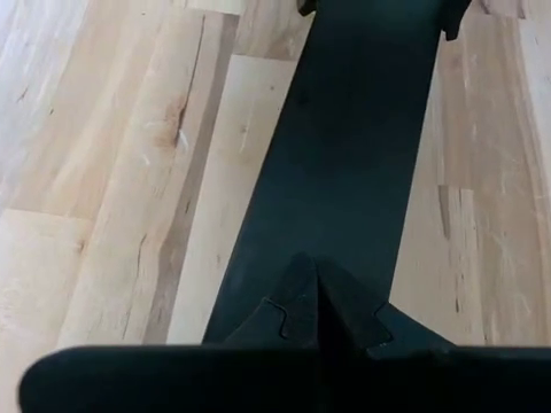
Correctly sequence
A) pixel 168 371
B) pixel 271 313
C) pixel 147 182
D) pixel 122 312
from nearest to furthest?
pixel 168 371
pixel 271 313
pixel 122 312
pixel 147 182

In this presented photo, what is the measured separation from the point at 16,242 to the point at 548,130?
0.273 m

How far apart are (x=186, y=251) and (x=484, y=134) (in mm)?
166

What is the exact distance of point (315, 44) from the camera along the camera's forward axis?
0.140m

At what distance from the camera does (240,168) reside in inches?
7.25

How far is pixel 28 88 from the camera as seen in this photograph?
198mm

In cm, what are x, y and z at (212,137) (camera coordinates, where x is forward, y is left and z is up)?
(19.1, 3.2, 3.5)

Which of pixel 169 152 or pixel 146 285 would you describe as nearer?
pixel 146 285

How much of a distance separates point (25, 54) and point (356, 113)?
7.49 inches

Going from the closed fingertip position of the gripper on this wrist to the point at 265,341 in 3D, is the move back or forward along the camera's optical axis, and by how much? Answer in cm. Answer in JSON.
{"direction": "back", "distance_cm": 5.0}

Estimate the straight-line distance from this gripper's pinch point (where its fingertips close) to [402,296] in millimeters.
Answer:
72

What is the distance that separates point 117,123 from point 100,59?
0.045 metres

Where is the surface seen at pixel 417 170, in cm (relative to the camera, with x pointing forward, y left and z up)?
(18.7, -7.2, 1.8)

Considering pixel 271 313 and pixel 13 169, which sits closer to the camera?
pixel 271 313

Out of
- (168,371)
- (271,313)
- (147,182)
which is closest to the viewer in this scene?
(168,371)

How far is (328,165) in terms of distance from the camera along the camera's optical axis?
0.125 meters

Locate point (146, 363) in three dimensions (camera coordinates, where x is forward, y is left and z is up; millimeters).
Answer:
(35, 12, -15)

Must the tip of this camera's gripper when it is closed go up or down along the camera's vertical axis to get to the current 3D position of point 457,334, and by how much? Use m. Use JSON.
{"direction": "down", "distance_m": 0.035}

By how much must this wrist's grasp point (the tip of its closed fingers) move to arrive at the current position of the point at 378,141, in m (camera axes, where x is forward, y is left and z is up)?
(0.018, -0.023, 0.043)

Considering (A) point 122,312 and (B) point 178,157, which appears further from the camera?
(B) point 178,157

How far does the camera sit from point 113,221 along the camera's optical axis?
0.171 m

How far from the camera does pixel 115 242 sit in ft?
0.550

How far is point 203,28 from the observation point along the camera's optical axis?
0.219m

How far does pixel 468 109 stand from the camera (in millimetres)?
203

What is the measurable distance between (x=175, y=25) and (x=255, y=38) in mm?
48

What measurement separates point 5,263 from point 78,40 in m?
0.129

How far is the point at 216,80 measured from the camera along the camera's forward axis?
204mm
